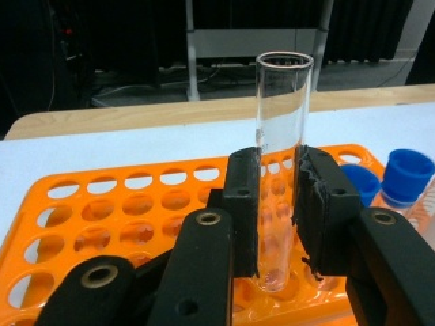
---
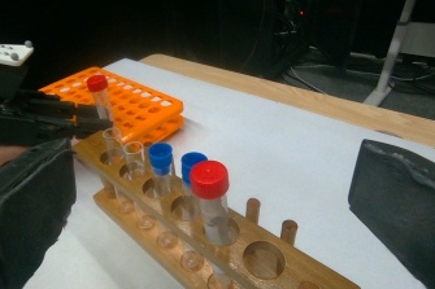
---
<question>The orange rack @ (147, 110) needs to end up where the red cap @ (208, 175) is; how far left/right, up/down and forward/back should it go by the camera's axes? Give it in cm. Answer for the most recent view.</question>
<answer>6.0cm to the right, then 5.3cm down, then 22.8cm back</answer>
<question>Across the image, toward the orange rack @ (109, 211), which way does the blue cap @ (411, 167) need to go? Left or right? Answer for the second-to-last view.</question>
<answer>left</answer>
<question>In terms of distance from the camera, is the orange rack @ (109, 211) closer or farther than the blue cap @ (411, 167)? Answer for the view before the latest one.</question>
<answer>farther</answer>
